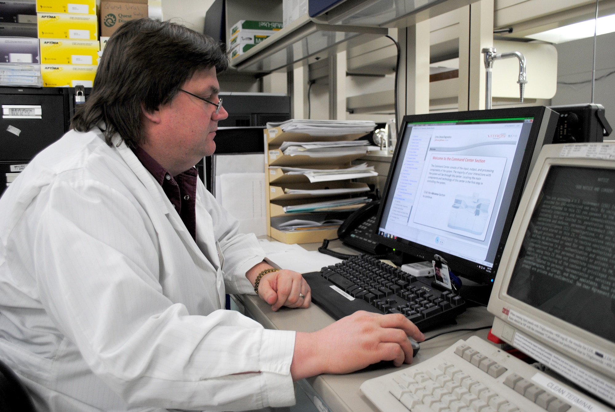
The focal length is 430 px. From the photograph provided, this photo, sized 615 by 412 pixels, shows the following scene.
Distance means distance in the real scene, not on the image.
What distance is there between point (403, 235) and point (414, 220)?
0.05m

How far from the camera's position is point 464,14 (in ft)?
5.03

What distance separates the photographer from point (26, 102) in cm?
188

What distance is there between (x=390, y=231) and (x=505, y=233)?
34 cm

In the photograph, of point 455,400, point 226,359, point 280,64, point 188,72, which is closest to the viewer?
point 455,400

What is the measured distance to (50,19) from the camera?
2059mm

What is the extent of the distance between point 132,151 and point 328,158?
0.80 metres

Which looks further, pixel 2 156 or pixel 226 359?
pixel 2 156

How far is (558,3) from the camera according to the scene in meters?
1.15

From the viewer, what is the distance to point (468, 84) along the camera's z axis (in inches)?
61.4

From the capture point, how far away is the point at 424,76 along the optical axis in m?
1.41

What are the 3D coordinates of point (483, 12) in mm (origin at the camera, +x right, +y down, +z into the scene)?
(583, -641, 1422)

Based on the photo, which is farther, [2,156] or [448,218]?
[2,156]

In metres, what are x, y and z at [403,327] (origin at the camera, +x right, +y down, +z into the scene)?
(0.15, 0.19, 0.67)

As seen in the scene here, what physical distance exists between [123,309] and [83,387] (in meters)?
0.27

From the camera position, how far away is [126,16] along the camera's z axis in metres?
2.21

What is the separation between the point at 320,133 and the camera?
149 cm

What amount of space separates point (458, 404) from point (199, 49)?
789 mm

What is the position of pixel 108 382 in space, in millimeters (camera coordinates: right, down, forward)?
(-270, 239, 583)

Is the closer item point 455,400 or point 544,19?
point 455,400

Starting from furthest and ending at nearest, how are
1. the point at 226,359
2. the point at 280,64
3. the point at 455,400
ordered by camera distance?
the point at 280,64 → the point at 226,359 → the point at 455,400

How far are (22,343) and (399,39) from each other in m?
1.32

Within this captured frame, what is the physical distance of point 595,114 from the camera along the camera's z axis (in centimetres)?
79
